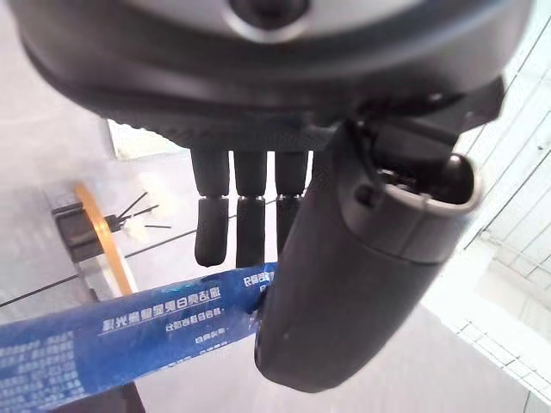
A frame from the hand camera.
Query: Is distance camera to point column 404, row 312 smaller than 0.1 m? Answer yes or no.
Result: yes
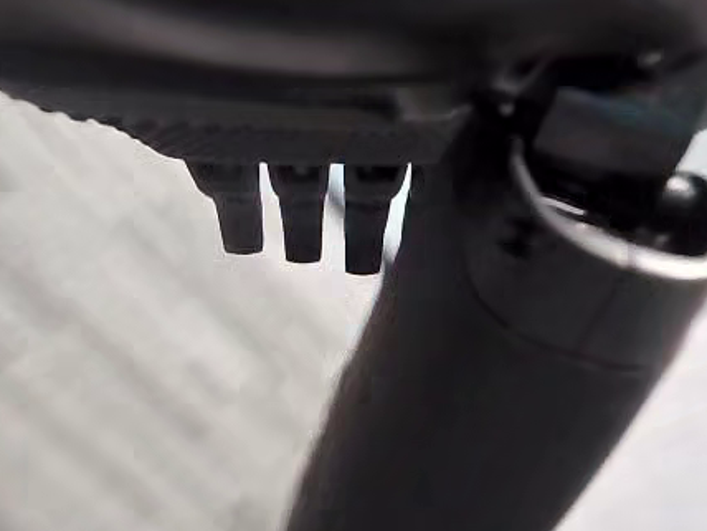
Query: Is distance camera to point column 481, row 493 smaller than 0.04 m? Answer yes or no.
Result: no
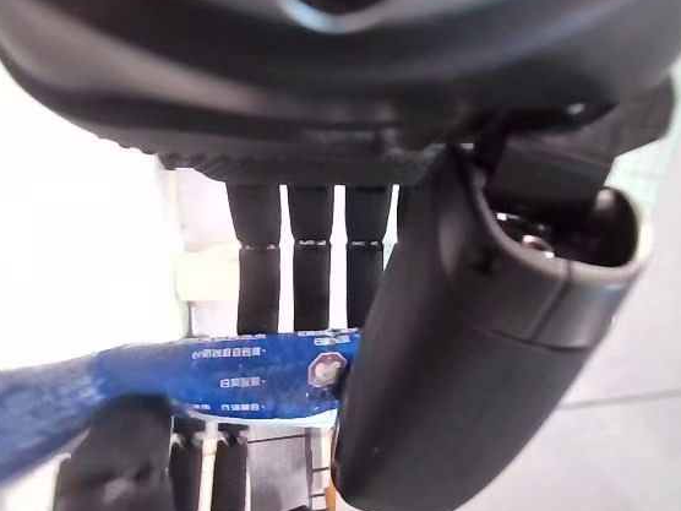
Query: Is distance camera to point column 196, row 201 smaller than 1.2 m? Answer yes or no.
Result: yes
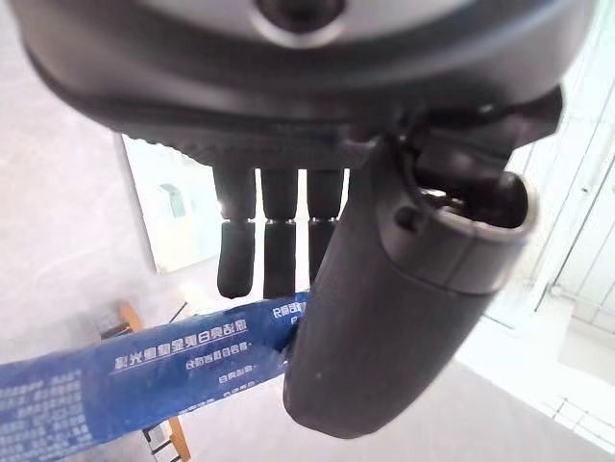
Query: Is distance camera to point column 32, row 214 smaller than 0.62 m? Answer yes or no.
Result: yes
